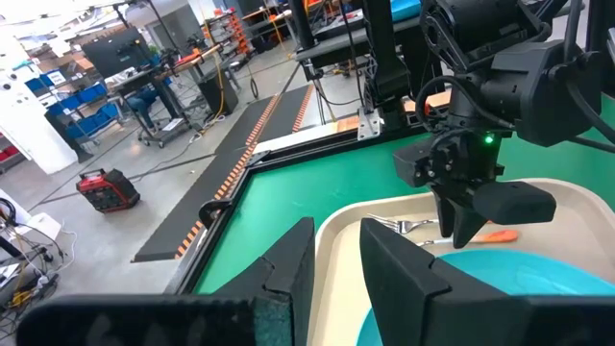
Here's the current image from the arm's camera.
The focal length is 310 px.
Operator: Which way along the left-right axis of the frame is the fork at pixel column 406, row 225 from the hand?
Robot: right
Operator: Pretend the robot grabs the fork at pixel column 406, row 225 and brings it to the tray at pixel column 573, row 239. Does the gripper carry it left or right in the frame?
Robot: right
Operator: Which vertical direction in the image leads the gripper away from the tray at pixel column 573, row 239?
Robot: up
